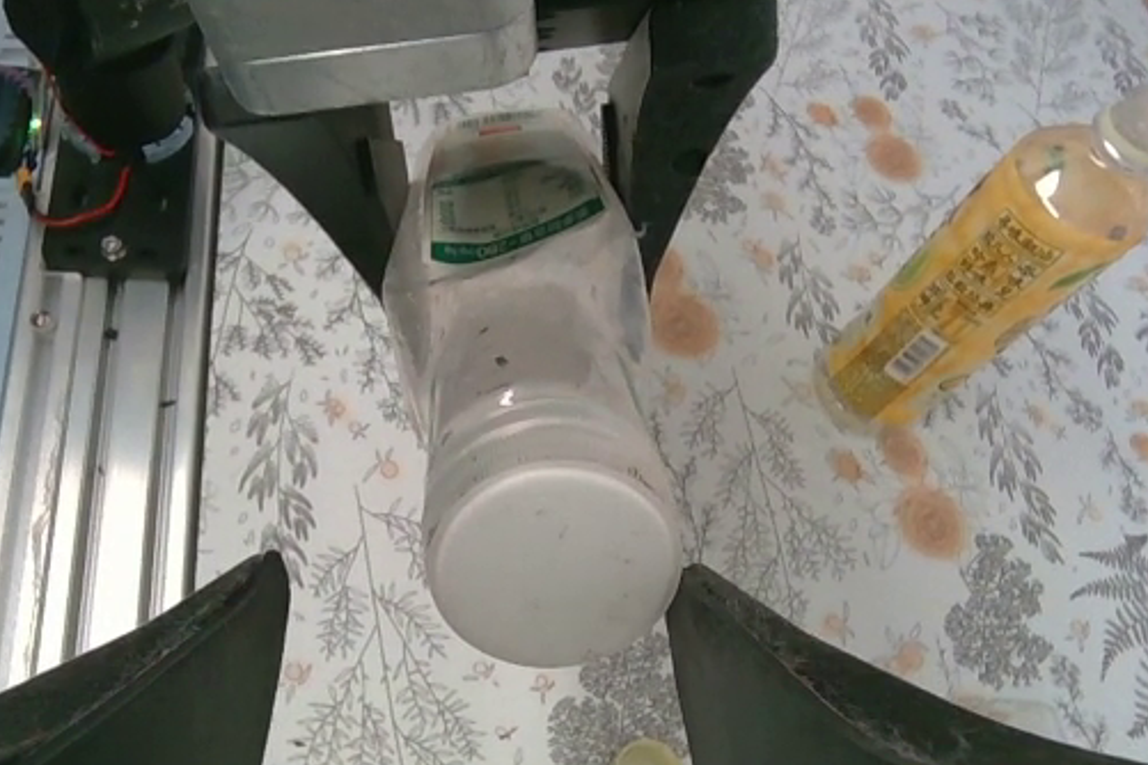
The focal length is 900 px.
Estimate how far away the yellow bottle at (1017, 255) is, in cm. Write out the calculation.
Real size ≈ 5.9 cm
Edge pixels: (970, 194), (1055, 305)
Size in pixels = sqrt((1055 - 970)^2 + (305 - 194)^2) = 140 px
Depth = focal length * real size / size in pixels = 900 * 5.9 / 140 = 37.9 cm
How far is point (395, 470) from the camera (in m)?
0.444
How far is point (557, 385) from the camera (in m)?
0.147
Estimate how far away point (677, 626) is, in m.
0.145
